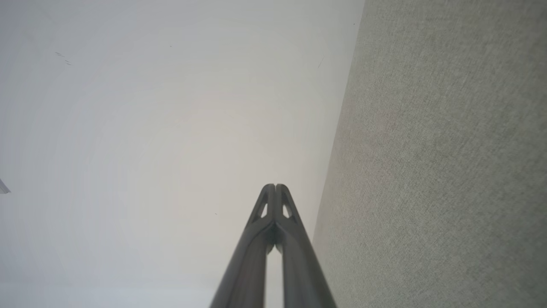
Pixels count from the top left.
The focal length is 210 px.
Can you tell how much farther the camera is from pixel (87, 89) than from pixel (411, 120)?
a: 27.7 centimeters
b: 14.5 centimeters
c: 53.1 centimeters
d: 7.6 centimeters

a

For pixel (379, 266) and pixel (435, 67), whose distance to the camera is larger?
a: pixel (435, 67)
b: pixel (379, 266)

b

If you measured straight from pixel (411, 120) to pixel (87, 89) with a ruler, what would you get?
a: 60.9 centimeters
b: 33.0 centimeters

a

Does pixel (504, 78) fall at a range of less than 5.2 centimeters from the camera?
a: No
b: Yes

a

Depth-wise, which is further back, pixel (254, 87) or pixel (366, 296)?
a: pixel (254, 87)
b: pixel (366, 296)

a

Kindly provide the distance between pixel (504, 78) and pixel (254, 87).
a: 93.4 centimeters
b: 420.5 centimeters
c: 198.2 centimeters
d: 44.0 centimeters

d

Pixel (366, 296) and pixel (435, 67): distance?
a: 26.4 centimeters
b: 18.1 centimeters
c: 56.1 centimeters
d: 38.4 centimeters

a

